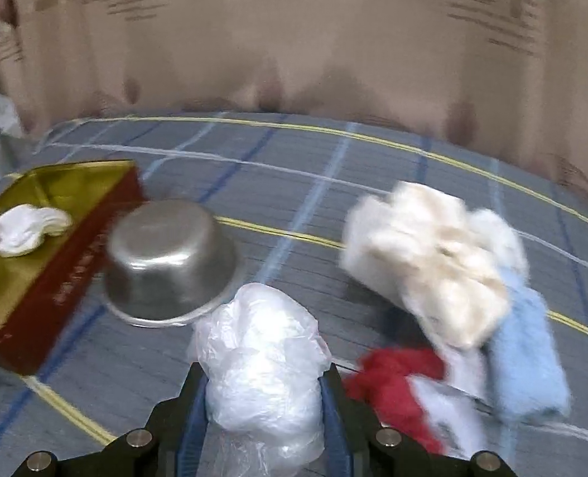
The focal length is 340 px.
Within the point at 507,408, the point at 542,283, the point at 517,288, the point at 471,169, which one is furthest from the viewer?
the point at 471,169

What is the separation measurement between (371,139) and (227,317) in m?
0.40

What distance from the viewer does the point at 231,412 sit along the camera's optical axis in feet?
0.28

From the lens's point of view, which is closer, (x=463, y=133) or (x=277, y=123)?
(x=463, y=133)

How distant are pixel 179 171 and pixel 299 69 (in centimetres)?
23.1

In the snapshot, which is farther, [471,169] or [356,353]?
[471,169]

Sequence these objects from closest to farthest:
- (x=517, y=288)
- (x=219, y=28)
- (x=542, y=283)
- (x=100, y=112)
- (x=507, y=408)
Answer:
(x=507, y=408) < (x=517, y=288) < (x=542, y=283) < (x=219, y=28) < (x=100, y=112)

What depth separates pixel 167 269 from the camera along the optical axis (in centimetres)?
22.7

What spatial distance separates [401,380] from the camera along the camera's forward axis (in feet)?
0.52

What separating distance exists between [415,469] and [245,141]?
44.7 centimetres

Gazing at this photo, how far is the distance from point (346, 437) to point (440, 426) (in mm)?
110

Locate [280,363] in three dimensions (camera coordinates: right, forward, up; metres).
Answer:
(-0.004, 0.100, -0.038)

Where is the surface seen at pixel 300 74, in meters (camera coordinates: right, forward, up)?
(0.014, 0.468, 0.242)

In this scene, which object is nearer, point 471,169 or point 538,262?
point 538,262

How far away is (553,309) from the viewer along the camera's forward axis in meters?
0.25

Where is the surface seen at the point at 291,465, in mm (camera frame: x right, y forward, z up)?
(1, 91, -71)

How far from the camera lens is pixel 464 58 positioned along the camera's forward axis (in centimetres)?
36.9

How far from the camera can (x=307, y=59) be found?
0.45 m

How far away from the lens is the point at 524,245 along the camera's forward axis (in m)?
0.31

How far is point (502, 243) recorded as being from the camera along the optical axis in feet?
0.78

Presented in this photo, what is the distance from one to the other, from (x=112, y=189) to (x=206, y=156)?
159mm

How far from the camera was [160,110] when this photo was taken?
0.58m

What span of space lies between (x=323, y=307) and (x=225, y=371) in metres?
0.16
